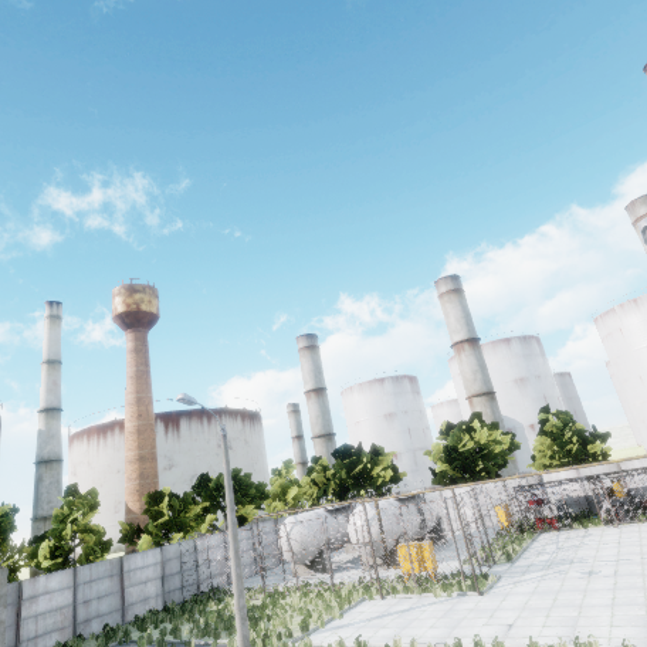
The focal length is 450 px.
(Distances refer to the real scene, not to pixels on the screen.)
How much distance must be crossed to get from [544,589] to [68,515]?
92.2 feet

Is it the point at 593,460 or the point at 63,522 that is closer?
the point at 63,522

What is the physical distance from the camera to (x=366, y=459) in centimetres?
4777

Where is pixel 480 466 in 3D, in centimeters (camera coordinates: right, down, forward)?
(1495, 1373, 4328)

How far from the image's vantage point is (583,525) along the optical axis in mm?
30785

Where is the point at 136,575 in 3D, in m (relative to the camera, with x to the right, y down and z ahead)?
(-11.71, 15.88, 28.35)

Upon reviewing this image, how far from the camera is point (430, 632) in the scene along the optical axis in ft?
53.7

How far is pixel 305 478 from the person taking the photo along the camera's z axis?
168 feet

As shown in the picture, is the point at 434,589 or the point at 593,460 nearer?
the point at 434,589

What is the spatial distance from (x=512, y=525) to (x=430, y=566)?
14.9 m

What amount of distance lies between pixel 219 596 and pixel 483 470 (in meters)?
25.4

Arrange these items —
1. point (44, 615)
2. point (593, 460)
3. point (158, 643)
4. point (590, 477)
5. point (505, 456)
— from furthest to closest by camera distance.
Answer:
point (505, 456) > point (593, 460) > point (590, 477) > point (44, 615) > point (158, 643)

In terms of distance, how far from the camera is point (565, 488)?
119ft

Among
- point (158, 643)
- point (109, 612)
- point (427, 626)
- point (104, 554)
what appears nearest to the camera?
point (427, 626)

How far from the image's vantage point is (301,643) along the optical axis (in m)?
17.0

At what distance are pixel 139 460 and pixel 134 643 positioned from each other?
4849 cm

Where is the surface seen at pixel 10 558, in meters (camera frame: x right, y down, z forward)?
(-20.18, 15.23, 29.12)

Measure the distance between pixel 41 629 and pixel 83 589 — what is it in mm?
2530

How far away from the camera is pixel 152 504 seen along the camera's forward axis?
34.4 metres

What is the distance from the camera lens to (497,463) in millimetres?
43940

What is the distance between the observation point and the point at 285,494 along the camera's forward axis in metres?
46.1

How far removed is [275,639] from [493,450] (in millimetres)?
30336

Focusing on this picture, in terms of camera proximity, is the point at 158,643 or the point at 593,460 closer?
the point at 158,643
